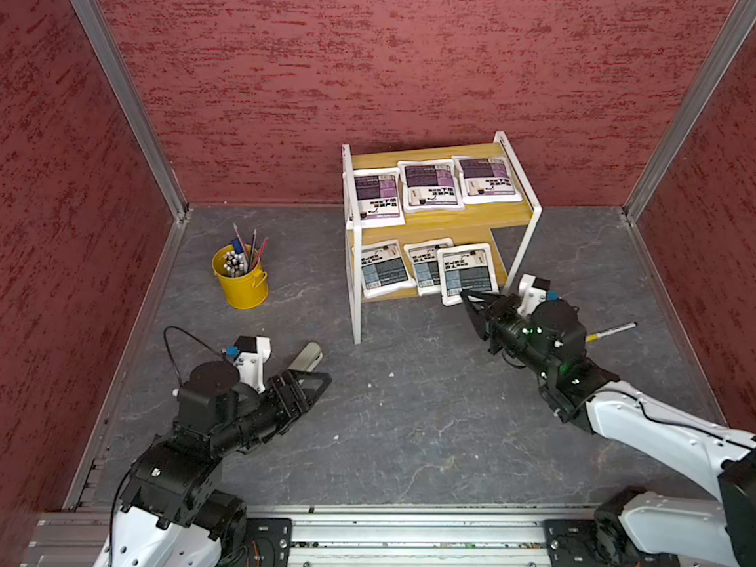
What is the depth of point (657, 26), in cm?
90.7
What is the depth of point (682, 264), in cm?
107.4
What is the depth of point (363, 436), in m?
0.867
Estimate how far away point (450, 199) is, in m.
0.771
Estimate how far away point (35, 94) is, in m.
0.761
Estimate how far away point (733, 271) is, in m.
0.920
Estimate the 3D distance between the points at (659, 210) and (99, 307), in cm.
127.8
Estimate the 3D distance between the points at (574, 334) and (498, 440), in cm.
34.3
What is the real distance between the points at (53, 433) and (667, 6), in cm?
132.9
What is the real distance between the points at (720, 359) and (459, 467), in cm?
57.9
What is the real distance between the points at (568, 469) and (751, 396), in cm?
37.5
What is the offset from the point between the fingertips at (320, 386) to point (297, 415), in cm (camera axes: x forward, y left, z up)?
-10.1, 1.8, -1.0
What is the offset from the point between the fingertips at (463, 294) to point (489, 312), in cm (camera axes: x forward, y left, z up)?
-10.2, -2.3, -1.8
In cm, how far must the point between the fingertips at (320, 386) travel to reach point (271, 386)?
10.8
